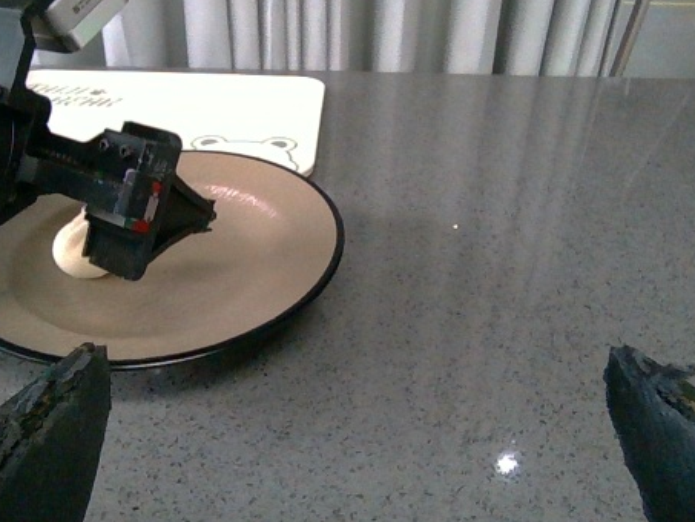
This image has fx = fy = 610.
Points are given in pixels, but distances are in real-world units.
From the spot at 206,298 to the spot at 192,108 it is 0.362 metres.
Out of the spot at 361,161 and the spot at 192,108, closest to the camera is the spot at 361,161.
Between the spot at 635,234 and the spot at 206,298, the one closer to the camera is the spot at 206,298.
